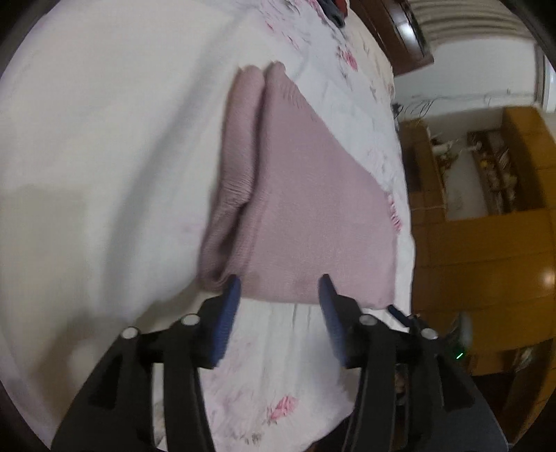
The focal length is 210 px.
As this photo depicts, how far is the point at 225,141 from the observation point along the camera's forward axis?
0.491 feet

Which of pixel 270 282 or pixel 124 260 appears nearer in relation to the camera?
pixel 124 260

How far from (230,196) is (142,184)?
0.062 metres

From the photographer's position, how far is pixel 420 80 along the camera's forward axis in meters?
1.309

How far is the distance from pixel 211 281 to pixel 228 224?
0.132 ft

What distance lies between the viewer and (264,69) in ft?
0.684

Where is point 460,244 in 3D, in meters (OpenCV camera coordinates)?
(1.516, 0.139, 1.304)

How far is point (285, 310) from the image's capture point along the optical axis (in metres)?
0.185

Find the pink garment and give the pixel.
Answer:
[306, 216]

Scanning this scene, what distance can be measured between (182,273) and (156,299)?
0.89 inches

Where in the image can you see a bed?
(104, 156)

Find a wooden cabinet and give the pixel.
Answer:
(487, 261)

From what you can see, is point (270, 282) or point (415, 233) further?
point (415, 233)

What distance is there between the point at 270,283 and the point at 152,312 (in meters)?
0.095

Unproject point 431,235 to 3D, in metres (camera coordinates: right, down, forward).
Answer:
(1.316, 0.062, 1.511)

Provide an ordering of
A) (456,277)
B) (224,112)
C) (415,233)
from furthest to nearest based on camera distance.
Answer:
(415,233), (456,277), (224,112)

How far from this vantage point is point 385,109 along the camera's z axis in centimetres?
86.5

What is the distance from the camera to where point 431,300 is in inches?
53.25

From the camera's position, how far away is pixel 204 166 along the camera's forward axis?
133 mm

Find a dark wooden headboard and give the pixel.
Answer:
(399, 31)

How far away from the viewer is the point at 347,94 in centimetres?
46.6
